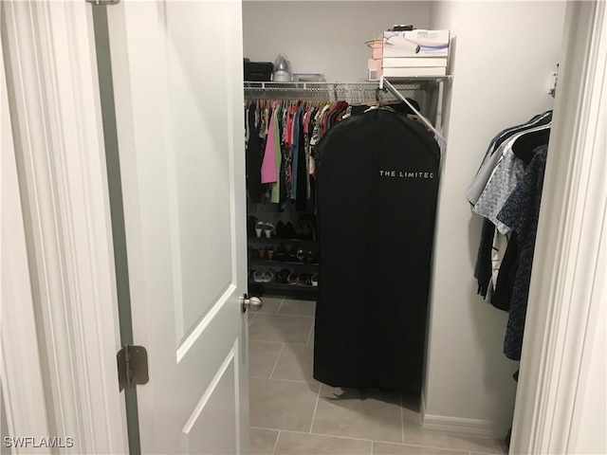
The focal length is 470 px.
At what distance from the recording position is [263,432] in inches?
92.7

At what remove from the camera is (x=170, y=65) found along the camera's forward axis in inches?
37.1

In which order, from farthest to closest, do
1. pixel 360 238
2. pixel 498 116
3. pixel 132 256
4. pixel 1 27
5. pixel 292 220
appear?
pixel 292 220
pixel 360 238
pixel 498 116
pixel 132 256
pixel 1 27

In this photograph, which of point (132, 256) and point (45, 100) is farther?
point (132, 256)

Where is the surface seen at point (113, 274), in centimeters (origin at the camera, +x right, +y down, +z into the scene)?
(-35, 9, 86)

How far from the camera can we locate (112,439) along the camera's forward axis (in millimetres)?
902

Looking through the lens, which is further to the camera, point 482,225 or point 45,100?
point 482,225

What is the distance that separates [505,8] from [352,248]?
1252 mm

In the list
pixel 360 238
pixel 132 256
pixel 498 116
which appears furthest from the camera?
pixel 360 238

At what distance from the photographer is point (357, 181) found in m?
2.33

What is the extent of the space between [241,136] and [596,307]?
1.04 metres

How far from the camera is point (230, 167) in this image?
4.54 feet

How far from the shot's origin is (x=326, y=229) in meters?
2.40

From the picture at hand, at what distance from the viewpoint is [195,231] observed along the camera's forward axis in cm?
114

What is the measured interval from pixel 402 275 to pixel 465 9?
4.05 feet

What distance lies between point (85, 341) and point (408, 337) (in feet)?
6.22

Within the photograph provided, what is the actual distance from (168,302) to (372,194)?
1.51 m

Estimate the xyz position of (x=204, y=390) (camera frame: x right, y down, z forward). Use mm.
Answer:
(-266, 436, 1257)

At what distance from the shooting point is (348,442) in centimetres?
230

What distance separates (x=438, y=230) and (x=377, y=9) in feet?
7.39

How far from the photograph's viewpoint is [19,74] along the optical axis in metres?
0.73

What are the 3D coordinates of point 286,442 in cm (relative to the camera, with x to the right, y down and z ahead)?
(-8, 105, 229)

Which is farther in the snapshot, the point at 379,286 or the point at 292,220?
the point at 292,220
